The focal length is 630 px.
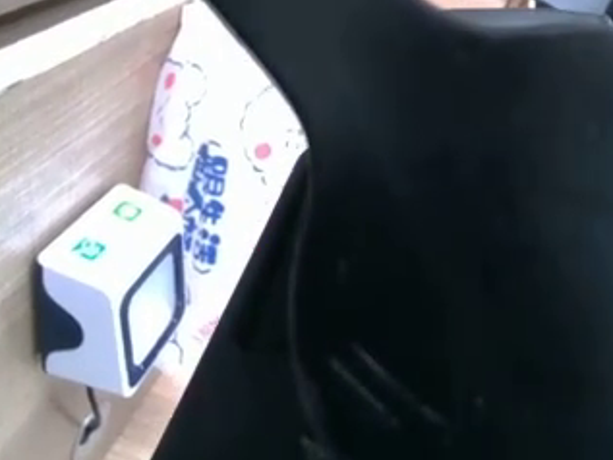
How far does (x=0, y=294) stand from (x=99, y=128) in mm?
120

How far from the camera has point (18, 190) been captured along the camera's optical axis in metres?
0.375

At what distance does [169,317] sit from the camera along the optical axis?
1.611ft

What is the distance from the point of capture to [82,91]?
1.305 feet

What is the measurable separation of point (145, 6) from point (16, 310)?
0.714 feet

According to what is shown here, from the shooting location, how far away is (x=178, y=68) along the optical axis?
44.3cm

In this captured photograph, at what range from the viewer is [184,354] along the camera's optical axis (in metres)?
0.559

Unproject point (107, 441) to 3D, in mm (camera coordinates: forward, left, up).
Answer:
(699, 203, -219)

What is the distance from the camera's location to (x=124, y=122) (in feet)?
1.534

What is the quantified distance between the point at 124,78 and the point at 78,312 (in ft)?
0.513

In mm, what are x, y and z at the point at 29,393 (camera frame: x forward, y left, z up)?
(490, 196, -117)

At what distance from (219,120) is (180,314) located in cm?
15.7

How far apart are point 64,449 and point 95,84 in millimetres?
358

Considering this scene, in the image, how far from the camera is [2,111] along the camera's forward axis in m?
0.335

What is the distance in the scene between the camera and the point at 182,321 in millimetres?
528

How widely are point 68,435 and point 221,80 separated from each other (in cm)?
36.0

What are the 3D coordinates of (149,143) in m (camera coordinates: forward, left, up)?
(0.473, 0.112, 0.063)

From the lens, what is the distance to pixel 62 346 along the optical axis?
17.14 inches
